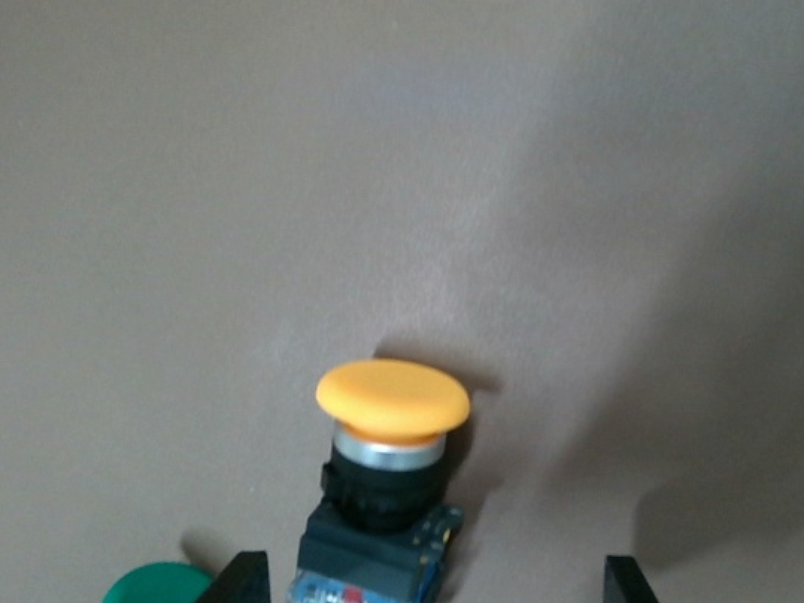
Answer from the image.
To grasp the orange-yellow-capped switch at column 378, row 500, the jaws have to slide left.
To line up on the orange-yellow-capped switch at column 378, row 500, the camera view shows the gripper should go up.
